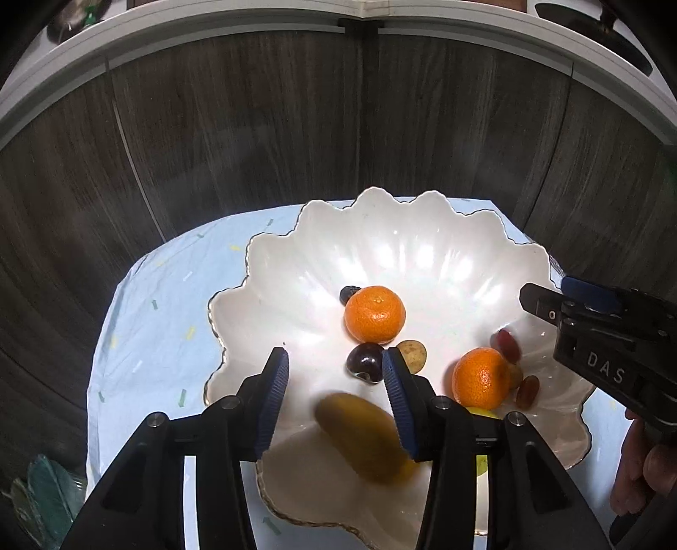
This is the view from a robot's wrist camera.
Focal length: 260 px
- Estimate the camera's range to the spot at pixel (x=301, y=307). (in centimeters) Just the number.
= 21.1
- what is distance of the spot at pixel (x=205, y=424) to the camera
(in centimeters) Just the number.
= 6.1
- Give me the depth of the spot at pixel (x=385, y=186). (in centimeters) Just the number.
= 54.3
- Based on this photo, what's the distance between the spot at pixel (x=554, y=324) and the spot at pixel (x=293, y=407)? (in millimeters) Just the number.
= 174
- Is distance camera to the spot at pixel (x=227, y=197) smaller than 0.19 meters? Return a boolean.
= false
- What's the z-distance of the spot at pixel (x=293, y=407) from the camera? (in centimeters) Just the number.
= 15.9
